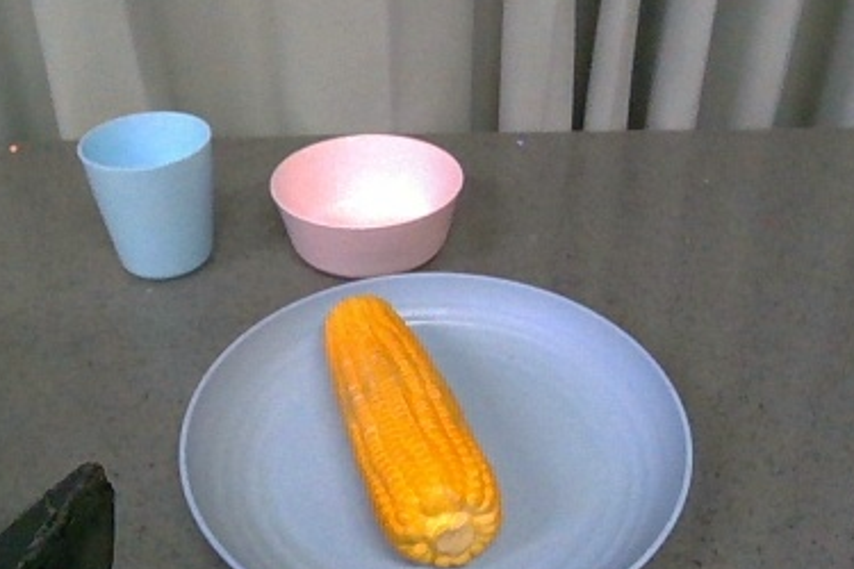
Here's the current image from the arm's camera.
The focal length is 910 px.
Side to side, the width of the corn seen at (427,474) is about 4.9 cm.
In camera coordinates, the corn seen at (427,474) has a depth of 35.1 cm.
